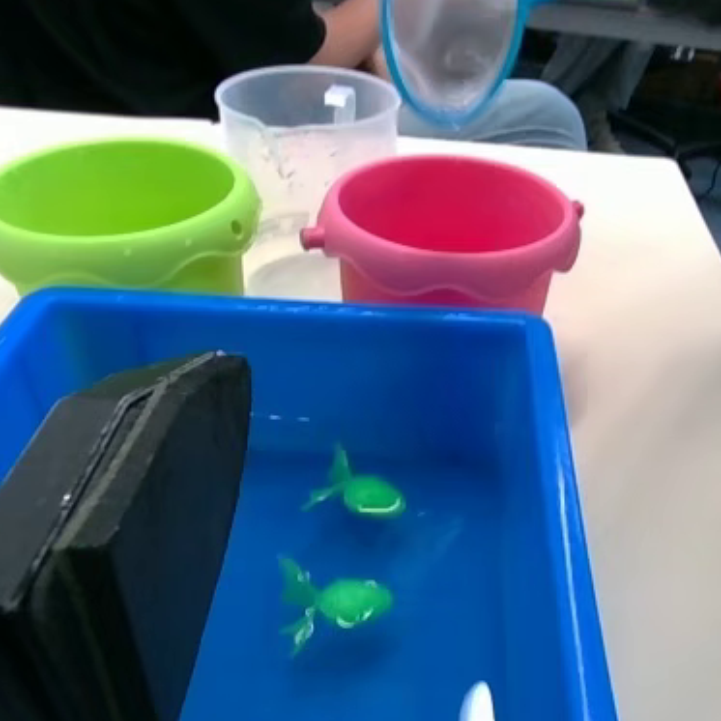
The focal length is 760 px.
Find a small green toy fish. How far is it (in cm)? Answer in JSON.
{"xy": [350, 604], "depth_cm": 24.1}
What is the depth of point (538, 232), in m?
0.360
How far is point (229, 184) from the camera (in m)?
0.352
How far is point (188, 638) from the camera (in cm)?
7.4
